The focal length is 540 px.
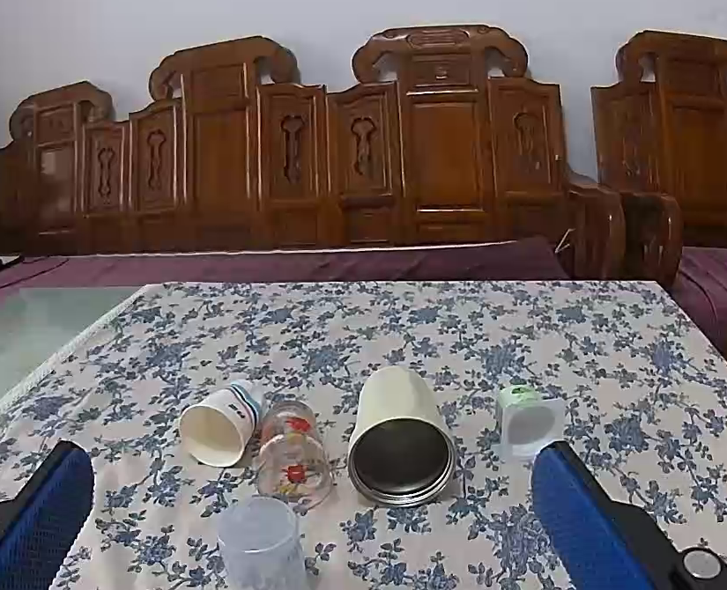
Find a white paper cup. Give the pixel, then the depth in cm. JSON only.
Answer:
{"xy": [215, 423], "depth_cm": 50.0}

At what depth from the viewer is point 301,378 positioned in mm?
666

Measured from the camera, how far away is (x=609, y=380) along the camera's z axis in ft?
2.01

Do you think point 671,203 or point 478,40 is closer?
point 671,203

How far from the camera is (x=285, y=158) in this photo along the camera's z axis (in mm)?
1622

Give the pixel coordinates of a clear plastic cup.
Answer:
(263, 556)

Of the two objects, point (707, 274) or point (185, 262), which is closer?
point (707, 274)

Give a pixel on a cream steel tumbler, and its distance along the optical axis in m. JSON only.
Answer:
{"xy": [400, 438], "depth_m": 0.473}

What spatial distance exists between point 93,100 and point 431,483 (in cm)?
184.0

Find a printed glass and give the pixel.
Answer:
(292,451)

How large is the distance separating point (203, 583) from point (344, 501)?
14.7 centimetres

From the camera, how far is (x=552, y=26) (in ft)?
4.67

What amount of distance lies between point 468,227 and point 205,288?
825 millimetres

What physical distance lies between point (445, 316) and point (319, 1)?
3.939ft

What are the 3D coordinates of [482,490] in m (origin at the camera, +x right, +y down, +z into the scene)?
(0.110, 0.175, 0.460)

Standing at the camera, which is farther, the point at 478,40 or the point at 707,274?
the point at 478,40

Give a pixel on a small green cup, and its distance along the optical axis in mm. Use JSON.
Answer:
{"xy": [528, 423], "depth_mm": 484}

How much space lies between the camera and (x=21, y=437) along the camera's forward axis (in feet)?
1.78

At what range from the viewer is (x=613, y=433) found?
51.6 centimetres

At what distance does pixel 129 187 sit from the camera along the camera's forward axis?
5.691ft

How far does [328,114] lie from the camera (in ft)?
5.20

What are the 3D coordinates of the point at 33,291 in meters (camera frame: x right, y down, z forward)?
(-0.748, -0.008, 1.072)
